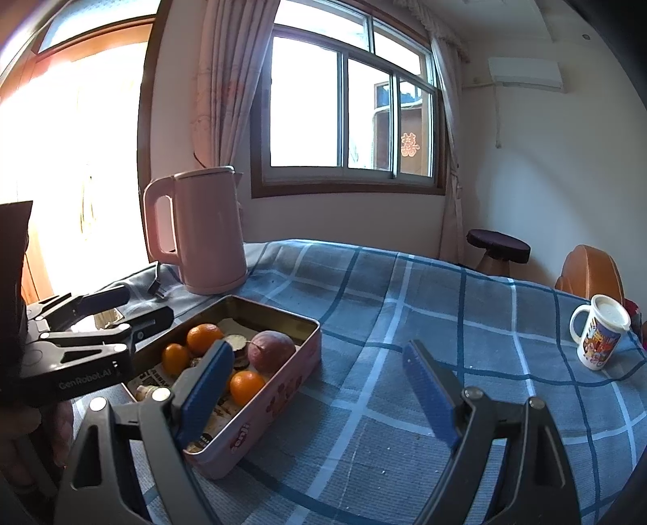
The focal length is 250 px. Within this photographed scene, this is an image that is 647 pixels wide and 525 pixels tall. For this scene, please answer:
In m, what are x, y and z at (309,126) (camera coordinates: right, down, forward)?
(-0.038, -0.902, 1.288)

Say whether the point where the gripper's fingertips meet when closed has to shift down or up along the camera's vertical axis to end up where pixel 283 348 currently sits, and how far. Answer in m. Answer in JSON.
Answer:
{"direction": "down", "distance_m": 0.036}

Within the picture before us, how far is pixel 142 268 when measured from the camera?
0.468 m

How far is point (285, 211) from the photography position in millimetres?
1289

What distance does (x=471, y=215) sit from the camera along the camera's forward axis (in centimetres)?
218.1

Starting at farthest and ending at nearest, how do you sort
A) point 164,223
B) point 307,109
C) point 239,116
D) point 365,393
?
point 307,109, point 164,223, point 239,116, point 365,393

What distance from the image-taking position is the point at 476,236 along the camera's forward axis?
5.693 ft

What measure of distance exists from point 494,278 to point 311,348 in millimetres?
363

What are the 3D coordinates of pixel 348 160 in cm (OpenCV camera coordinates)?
(22.2, -78.5, 152.7)

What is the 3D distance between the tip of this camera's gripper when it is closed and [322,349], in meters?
0.185

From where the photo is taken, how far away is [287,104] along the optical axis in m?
1.153

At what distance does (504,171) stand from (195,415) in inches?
107.46

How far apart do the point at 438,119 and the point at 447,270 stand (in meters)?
2.245

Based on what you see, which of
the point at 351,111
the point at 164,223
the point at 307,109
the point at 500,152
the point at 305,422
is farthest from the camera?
the point at 500,152

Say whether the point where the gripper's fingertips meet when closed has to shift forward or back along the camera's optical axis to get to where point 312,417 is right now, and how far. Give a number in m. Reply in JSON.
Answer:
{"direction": "forward", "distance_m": 0.078}

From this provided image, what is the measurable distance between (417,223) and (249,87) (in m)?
1.691

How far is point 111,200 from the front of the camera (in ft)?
2.695

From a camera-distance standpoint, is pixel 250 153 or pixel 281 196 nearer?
pixel 250 153

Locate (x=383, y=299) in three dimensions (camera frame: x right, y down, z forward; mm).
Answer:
(112, 38, 397)

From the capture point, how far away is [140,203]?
88.9cm

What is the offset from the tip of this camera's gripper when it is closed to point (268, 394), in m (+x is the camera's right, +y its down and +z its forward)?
(-0.041, 0.064, 0.062)

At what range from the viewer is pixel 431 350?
0.289 m

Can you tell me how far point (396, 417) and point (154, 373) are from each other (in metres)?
0.269

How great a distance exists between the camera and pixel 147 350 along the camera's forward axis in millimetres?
222

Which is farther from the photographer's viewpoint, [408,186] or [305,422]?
[408,186]

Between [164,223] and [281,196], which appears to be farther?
[281,196]

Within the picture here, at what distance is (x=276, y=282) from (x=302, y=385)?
24.5 centimetres
